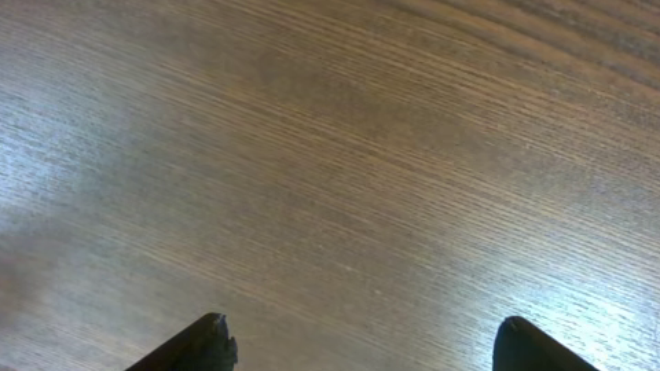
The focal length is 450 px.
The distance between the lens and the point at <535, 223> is 216mm.
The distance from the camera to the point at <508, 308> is 231mm.
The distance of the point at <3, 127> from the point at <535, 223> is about 298mm.
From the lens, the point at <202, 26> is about 226mm away.
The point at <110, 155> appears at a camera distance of 256mm.
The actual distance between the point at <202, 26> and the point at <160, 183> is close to 89mm.
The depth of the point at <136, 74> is 240mm.
